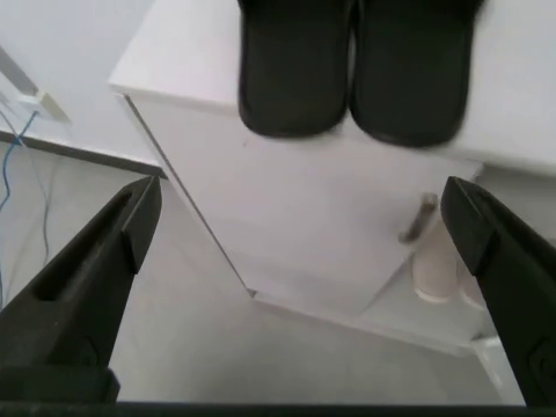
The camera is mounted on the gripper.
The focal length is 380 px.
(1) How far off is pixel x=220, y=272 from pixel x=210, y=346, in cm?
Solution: 16.7
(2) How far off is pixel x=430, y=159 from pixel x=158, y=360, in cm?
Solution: 78.7
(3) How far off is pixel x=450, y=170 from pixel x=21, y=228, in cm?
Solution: 109.0
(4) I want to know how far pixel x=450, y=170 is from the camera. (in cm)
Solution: 25.5
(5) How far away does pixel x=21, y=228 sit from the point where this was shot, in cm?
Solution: 99.6
